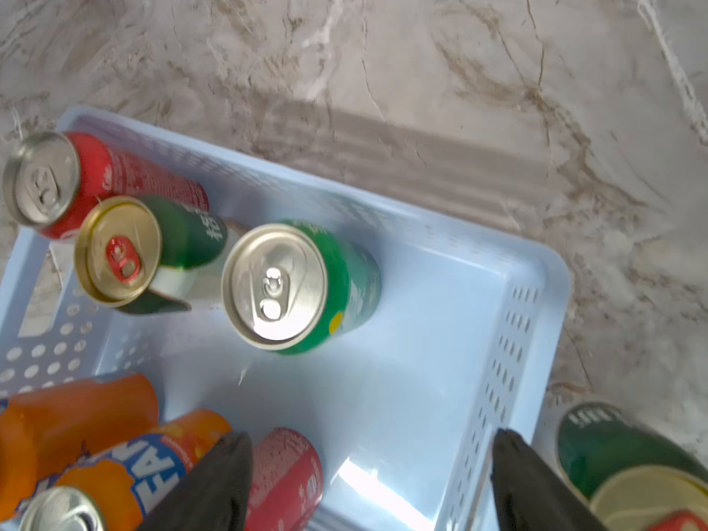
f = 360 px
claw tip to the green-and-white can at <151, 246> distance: 15.5 cm
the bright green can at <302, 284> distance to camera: 16.9 cm
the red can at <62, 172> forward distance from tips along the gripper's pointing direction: 13.8 cm
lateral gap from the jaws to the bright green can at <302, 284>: left by 3.4 cm
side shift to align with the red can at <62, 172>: left by 17.9 cm
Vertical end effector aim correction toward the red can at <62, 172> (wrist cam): up
